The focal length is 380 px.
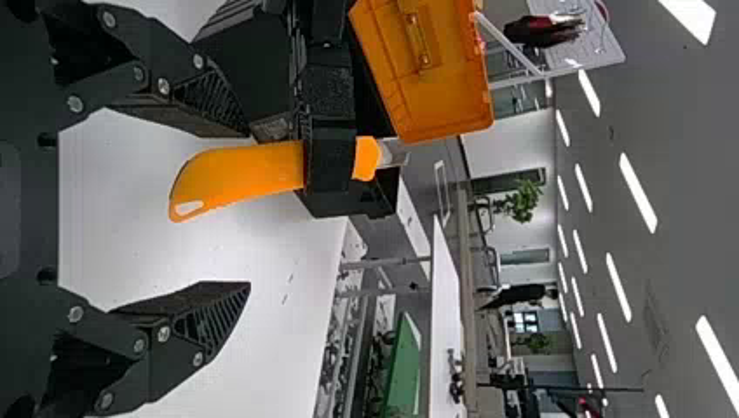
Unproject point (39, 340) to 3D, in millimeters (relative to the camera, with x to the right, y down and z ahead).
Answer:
(-82, 32, 91)

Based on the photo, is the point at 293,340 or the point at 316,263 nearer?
the point at 293,340

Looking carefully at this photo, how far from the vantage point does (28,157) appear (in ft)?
0.292

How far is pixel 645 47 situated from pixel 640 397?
534.5 cm

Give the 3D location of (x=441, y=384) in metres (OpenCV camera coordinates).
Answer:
(0.250, 0.665, 1.417)

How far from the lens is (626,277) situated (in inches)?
230.02

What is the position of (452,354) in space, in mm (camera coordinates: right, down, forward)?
(333, 638, 1634)

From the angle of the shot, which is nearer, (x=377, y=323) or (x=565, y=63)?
(x=565, y=63)

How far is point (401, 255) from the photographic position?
156.22 inches

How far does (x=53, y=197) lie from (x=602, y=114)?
23.376ft

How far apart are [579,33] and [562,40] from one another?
5.6 centimetres

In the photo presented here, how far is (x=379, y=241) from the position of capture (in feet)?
11.374

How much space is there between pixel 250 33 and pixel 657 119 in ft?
16.343

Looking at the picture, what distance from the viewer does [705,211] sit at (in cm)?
342.9

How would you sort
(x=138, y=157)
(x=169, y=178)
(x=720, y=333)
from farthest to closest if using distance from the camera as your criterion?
(x=720, y=333)
(x=169, y=178)
(x=138, y=157)

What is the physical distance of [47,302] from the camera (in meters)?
0.092

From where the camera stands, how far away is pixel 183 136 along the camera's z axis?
42.1 cm

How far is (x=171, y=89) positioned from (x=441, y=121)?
63.9 centimetres

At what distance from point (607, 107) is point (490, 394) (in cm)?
490.1

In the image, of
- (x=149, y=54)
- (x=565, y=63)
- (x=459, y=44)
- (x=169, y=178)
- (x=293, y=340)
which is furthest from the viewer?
(x=565, y=63)

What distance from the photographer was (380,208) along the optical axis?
1.988 ft

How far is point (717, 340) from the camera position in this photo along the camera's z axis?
3462 millimetres

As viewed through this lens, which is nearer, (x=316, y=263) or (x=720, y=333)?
(x=316, y=263)
